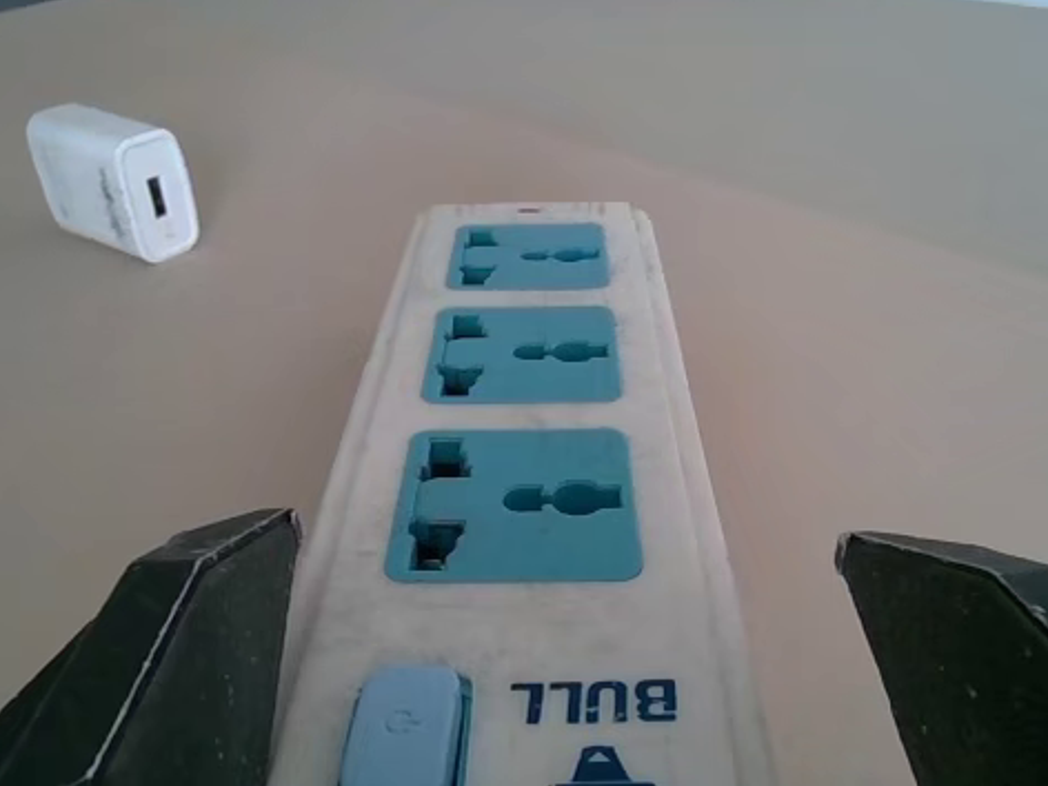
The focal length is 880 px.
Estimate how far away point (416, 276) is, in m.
0.18
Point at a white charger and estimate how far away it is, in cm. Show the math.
Pixel: (118, 183)
Opposite edges: (30, 156), (196, 207)
Span in the image = sqrt((196 - 30)^2 + (207 - 156)^2) = 174 px
True span: about 5.5 cm
Distance = focal length * true span / span in the image = 880 * 5.5 / 174 = 27.8 cm
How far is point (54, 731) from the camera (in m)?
0.06
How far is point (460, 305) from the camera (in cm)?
16.6
